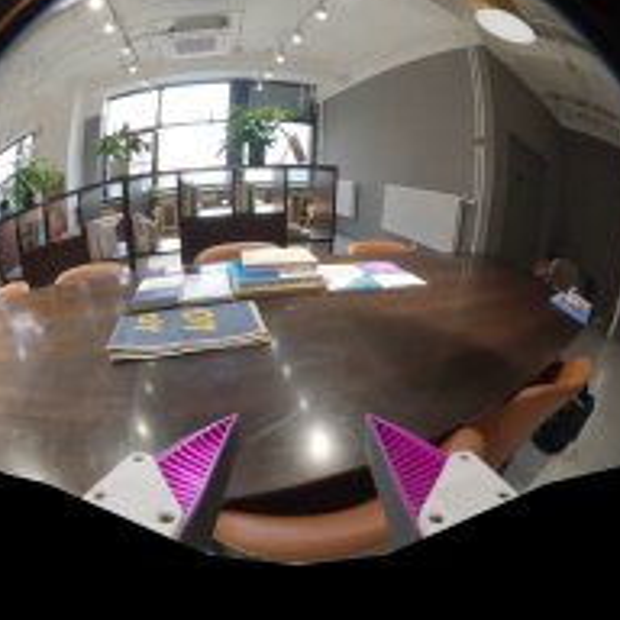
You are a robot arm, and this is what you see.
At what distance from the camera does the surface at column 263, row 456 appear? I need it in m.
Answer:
Its depth is about 0.349 meters.
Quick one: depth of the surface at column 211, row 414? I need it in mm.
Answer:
Close to 409 millimeters.
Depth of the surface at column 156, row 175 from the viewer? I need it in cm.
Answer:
Estimated at 155.7 centimeters.
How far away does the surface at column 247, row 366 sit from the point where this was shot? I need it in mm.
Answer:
About 529 millimeters.
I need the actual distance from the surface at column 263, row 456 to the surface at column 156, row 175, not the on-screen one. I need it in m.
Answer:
It comes to 1.912 meters.
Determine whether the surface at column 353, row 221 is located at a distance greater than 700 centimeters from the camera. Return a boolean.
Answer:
false
